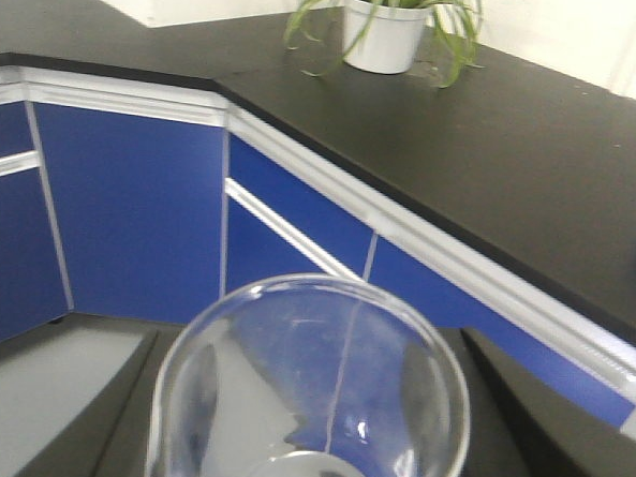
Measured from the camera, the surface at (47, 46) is 996 millimetres away.
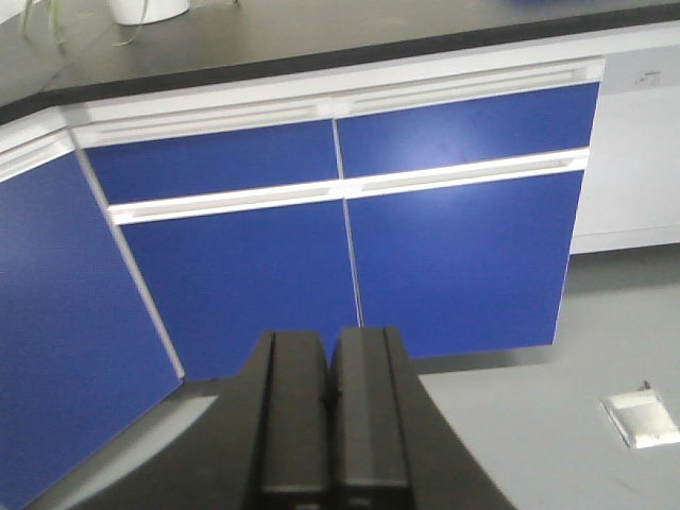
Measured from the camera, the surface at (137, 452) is 1060 millimetres away.
